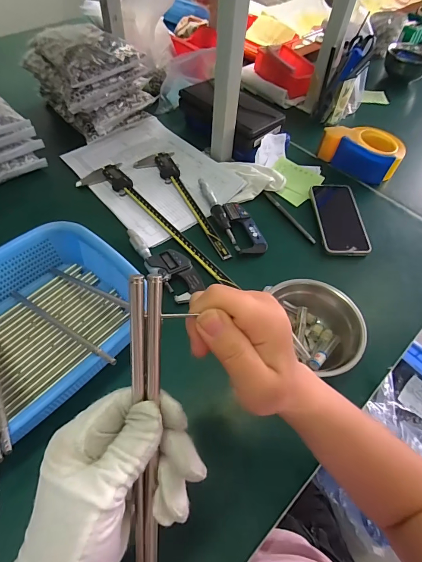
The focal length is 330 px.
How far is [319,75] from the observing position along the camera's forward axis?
26.37 inches

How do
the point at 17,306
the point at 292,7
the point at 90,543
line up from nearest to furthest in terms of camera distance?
1. the point at 90,543
2. the point at 17,306
3. the point at 292,7

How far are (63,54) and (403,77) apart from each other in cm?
77.1

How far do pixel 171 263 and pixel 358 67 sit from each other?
0.524 m

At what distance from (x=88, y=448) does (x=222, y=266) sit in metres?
0.346

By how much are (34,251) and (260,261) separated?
321 millimetres

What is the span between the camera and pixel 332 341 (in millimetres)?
421

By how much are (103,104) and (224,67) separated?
245 mm

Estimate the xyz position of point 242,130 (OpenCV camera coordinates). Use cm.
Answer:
(5.5, -26.5, 58.6)

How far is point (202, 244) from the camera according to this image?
52.1cm

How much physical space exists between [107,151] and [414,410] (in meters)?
0.852

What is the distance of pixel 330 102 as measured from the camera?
2.227 ft

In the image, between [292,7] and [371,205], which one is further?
[292,7]

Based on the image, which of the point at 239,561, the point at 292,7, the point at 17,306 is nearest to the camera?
the point at 239,561

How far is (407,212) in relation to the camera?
22.72 inches

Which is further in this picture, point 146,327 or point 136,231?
point 136,231

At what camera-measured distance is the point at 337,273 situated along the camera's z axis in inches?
19.80

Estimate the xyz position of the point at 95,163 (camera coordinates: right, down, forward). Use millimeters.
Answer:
(-214, -217, 614)

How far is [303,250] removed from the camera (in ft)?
1.723

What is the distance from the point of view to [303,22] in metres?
1.037

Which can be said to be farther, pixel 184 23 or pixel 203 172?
pixel 184 23

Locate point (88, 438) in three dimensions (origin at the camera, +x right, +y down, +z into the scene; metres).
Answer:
(-0.067, 0.087, 0.183)

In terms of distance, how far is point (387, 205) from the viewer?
59.2 cm
